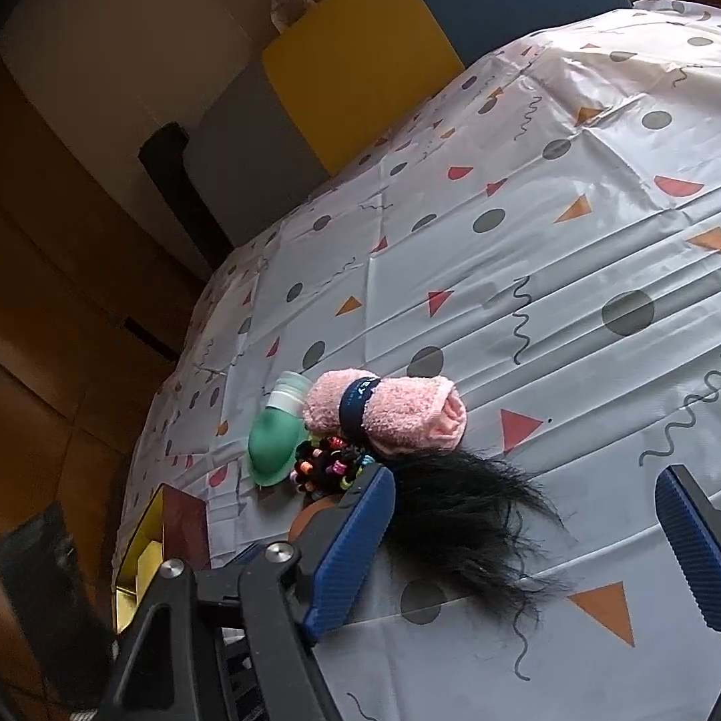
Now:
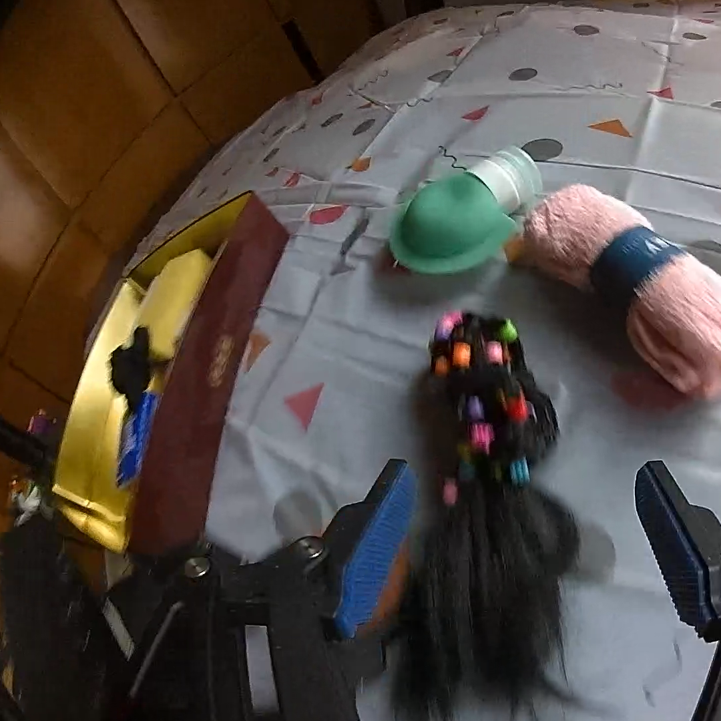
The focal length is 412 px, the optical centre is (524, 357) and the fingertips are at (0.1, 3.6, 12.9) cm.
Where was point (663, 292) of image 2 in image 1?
[371, 415]
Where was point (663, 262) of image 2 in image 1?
[368, 396]
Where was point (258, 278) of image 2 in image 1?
[200, 542]
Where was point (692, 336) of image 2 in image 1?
[395, 430]
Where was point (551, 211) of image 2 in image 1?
[310, 405]
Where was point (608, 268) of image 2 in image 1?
[345, 420]
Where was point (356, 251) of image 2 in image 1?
[242, 492]
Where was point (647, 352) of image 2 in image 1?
[386, 454]
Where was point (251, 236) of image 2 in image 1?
[181, 515]
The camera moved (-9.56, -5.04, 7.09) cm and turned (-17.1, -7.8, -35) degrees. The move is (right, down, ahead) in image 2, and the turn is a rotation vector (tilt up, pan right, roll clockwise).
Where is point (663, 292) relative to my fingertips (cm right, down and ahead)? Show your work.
In image 1: (371, 415)
Lens distortion: too large to triangulate
Estimated depth: about 15.3 cm
Right of the camera: about 5.4 cm
Down from the camera: about -2.6 cm
Offset = (right, down, depth) - fingertips = (5.4, -2.6, 15.3) - (0.1, 3.6, 12.9) = (5.3, -6.2, 2.4) cm
If I closed now, would that point be between the fingertips? no
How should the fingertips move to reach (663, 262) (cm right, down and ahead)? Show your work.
In image 1: (368, 396)
Lens distortion: too large to triangulate
Estimated depth: about 15.9 cm
Right of the camera: about 5.7 cm
Down from the camera: about -3.9 cm
Offset = (right, down, depth) - fingertips = (5.7, -3.9, 15.9) - (0.1, 3.6, 12.9) = (5.6, -7.5, 3.0) cm
If I closed now, would that point be between the fingertips? no
